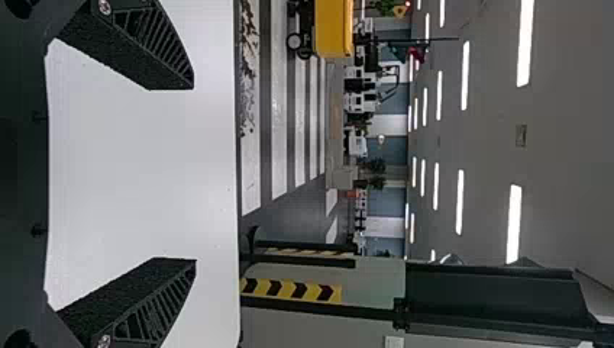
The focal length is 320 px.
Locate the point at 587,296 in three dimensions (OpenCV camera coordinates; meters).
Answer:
(1.880, 0.846, 2.134)

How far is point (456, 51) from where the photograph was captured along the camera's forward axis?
6521 millimetres

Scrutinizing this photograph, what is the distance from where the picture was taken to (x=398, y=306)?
1.426m

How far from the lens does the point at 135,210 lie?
1.141 feet

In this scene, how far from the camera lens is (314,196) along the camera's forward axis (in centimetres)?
542.8

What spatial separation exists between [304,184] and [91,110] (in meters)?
4.345

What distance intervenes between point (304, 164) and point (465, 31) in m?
4.202

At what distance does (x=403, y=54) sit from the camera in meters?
6.253

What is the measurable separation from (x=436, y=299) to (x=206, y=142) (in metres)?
1.328

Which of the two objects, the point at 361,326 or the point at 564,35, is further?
the point at 564,35

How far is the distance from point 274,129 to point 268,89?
1.349ft

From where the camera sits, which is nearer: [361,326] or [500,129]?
[361,326]

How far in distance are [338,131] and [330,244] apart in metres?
5.174

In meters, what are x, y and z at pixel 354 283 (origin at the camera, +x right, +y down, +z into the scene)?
(0.311, 0.819, 2.323)

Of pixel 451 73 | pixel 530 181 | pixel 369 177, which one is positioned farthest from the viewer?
pixel 369 177

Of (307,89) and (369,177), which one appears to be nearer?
(307,89)

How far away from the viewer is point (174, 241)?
1.366ft

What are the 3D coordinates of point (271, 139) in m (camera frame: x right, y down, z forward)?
(-0.397, -0.322, 3.099)

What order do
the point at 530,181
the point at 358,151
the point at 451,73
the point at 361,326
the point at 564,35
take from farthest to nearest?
the point at 358,151 → the point at 451,73 → the point at 530,181 → the point at 564,35 → the point at 361,326

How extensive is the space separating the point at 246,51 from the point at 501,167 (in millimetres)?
3603

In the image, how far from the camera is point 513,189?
3728 mm

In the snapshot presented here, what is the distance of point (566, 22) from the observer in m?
2.848

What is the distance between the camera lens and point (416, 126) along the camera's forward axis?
33.376 ft
